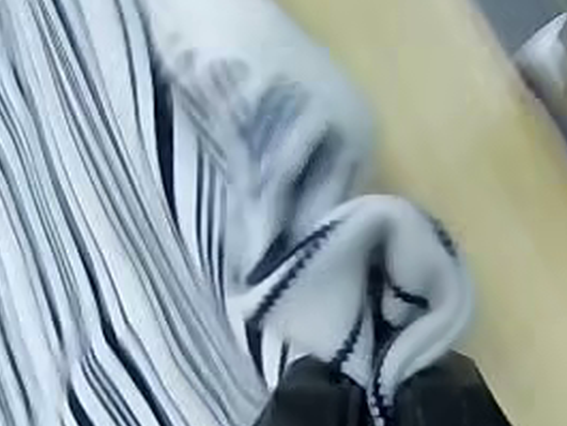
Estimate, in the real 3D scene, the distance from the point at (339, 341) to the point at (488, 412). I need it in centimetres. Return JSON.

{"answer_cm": 2.8}

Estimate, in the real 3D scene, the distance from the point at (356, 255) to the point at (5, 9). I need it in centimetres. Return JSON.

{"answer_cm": 19.9}

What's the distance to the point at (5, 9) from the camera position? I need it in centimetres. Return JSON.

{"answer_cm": 25.0}

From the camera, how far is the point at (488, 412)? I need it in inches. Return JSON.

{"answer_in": 2.6}

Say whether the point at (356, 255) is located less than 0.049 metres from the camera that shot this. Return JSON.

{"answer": false}

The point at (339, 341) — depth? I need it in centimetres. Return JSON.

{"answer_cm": 9.1}

